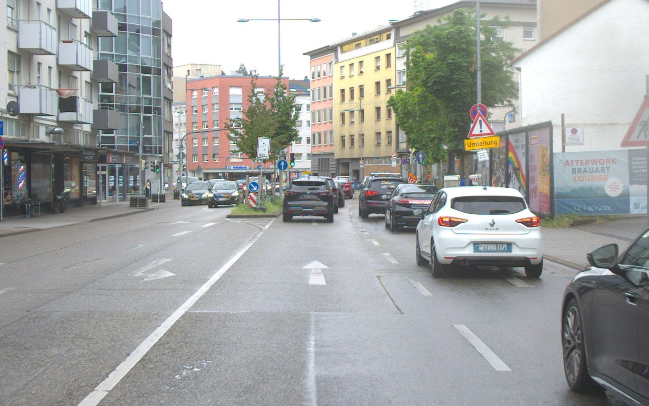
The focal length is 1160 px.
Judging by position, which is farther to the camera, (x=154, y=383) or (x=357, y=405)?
(x=154, y=383)

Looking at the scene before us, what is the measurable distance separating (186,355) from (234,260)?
11719mm

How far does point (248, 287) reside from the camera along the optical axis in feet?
55.3

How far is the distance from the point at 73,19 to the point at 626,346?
5524cm

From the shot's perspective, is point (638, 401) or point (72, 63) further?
point (72, 63)

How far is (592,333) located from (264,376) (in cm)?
259

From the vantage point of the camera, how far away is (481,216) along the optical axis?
17612 millimetres

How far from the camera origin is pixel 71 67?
58848 millimetres

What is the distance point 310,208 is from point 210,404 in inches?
1294

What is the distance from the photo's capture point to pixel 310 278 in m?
18.2

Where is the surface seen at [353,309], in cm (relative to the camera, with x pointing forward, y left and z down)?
(1375, -37, 130)

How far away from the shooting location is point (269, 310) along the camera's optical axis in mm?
13669

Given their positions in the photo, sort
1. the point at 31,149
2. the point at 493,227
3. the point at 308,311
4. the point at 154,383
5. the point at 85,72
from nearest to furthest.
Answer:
1. the point at 154,383
2. the point at 308,311
3. the point at 493,227
4. the point at 31,149
5. the point at 85,72

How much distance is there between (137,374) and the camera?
902 cm

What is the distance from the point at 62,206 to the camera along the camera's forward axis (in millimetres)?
57136

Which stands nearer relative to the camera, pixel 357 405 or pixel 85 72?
pixel 357 405

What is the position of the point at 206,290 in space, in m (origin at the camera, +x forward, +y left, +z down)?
(16.09, 1.61, 1.26)

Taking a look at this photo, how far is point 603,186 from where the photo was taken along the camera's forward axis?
32.6 m

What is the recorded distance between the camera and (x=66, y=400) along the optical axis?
26.1 ft

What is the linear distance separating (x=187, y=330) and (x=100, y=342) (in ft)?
3.90

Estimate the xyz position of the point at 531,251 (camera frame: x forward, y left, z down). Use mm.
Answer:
(17479, -3160, 789)

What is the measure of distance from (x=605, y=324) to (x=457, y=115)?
31.8 meters

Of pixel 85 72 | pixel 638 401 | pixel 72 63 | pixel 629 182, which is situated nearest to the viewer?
pixel 638 401
